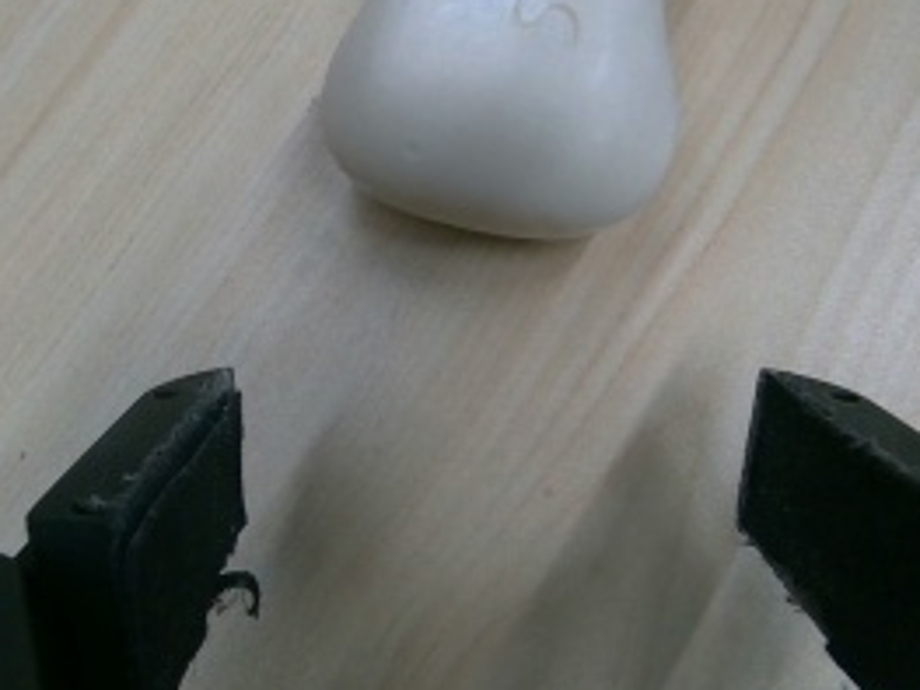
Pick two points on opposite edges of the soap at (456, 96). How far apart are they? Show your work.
True size ≈ 4.9 cm
Opposite edges: (323, 96), (673, 96)
Size in pixels = 673 − 323 = 350 px
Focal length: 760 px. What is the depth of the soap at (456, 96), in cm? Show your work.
Distance from the camera = focal length × true size ÷ size in pixels = 760 × 4.9 ÷ 350 = 10.6 cm
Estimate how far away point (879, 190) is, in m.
0.13
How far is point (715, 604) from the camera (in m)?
0.12
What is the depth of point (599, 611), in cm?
11.5
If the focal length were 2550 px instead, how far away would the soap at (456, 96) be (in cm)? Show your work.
Distance from the camera = focal length × true size ÷ size in pixels = 2550 × 4.9 ÷ 350 = 35.7 cm
